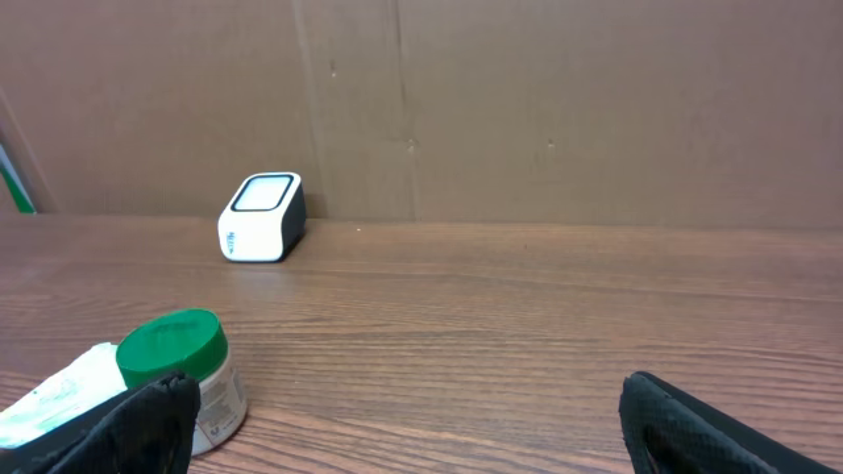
Against the white barcode scanner, is the green-lidded jar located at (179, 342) nearer to or farther from the camera? Reply closer or farther.
Answer:
Closer.
Which direction in the image, down or up, should the green-lidded jar be moved toward the white barcode scanner?
Answer:
Up.
At a 70 millimeters opening, is the white barcode scanner too wide for the gripper fingers? (Y/N)
Answer:
Y.
Which way must the green-lidded jar move to be centred horizontally in the photo, right or left?
Answer:
Right.
